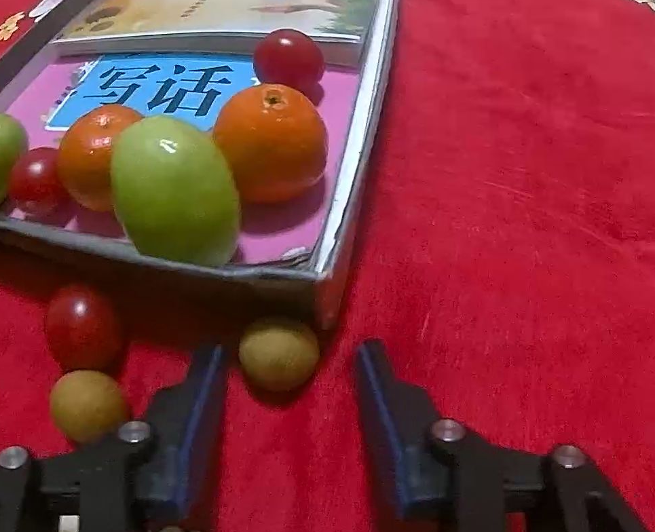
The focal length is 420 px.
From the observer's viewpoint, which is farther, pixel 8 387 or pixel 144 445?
pixel 8 387

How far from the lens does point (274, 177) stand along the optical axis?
0.428 feet

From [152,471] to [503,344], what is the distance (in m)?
0.104

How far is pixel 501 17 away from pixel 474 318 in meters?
0.204

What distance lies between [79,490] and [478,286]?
0.409 feet

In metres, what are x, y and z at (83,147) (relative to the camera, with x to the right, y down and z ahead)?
(-0.086, -0.042, 0.125)

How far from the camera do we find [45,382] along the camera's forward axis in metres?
0.120

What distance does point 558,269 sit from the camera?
0.135 metres

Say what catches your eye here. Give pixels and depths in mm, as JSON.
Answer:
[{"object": "red tomato", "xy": [84, 327], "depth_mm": 114}, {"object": "grey cardboard tray", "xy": [339, 245], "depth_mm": 106}]

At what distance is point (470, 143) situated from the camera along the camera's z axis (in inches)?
6.40

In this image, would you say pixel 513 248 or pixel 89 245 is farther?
pixel 513 248

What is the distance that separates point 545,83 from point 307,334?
0.180m

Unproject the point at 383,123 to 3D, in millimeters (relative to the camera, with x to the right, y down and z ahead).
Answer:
(25, -60, 168)

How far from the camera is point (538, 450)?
103mm

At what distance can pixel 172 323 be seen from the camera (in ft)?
0.430

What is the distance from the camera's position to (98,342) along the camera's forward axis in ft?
0.381

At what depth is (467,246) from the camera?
0.455 ft

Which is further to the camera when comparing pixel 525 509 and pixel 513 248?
pixel 513 248
